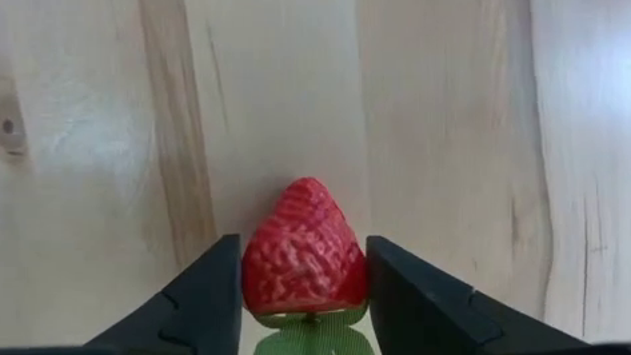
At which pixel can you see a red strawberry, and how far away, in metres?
[303,255], 0.094 metres

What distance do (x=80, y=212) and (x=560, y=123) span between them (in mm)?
139

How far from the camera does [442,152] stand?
128 millimetres

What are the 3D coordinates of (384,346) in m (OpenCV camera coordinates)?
(0.015, 0.036, 0.094)

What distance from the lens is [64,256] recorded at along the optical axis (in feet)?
0.35

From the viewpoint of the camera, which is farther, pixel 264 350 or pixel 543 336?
pixel 264 350

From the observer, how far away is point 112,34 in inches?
4.03

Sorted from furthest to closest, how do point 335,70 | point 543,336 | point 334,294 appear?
1. point 335,70
2. point 334,294
3. point 543,336

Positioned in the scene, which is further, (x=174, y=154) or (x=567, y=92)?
(x=567, y=92)

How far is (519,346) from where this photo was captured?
2.39 inches

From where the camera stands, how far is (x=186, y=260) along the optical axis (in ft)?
0.38

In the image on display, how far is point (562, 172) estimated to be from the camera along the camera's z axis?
13.9 centimetres

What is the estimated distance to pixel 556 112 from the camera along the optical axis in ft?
0.44

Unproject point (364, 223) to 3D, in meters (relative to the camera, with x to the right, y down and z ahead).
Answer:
(0.014, 0.013, 0.126)

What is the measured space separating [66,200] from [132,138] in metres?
0.02

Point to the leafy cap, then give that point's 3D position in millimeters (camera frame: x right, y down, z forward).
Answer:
[307, 350], at (-2, 41, 103)

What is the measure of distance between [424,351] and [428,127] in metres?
0.07

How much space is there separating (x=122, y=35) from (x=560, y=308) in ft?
0.50

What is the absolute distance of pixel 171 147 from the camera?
110 millimetres
